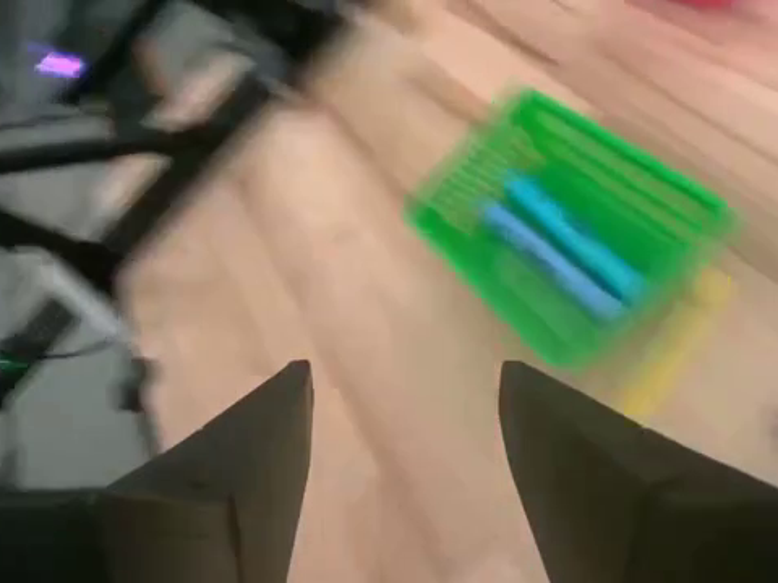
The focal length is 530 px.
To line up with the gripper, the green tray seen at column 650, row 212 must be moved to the left in this image.
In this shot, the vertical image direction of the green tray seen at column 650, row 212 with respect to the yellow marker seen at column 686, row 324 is up.
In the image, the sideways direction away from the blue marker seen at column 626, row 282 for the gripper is left.
